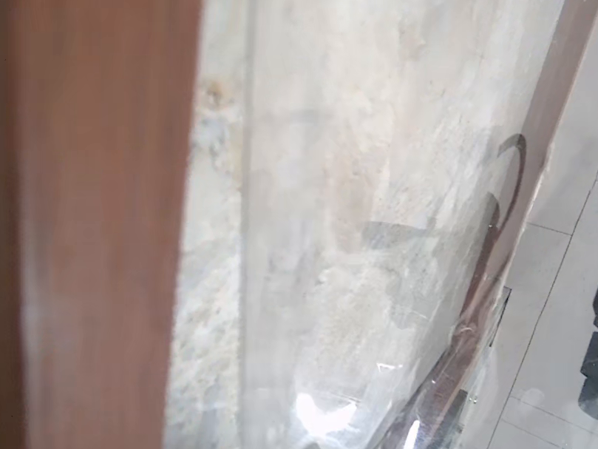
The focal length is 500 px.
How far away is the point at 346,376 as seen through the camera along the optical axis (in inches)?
5.88

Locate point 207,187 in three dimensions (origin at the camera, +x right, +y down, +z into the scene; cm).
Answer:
(-1.3, -0.4, 6.6)

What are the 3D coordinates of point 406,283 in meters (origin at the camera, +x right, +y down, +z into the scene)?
(0.037, 0.021, 0.182)

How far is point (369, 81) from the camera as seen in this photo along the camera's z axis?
10.2 centimetres

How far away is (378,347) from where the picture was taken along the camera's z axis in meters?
0.172

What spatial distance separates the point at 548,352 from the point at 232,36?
65.7cm

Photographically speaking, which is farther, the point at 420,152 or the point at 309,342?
the point at 420,152

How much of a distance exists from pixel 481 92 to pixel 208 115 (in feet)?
0.513

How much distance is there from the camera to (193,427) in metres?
0.081

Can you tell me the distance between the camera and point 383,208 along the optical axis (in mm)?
134

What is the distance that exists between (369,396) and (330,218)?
99mm

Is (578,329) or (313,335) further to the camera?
(578,329)

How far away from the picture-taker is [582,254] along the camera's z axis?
0.582 meters

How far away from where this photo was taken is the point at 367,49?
97mm

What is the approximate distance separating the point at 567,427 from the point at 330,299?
636 millimetres

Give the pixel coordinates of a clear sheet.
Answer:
(363,256)

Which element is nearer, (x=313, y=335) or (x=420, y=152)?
(x=313, y=335)

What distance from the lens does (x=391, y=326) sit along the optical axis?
0.179 metres
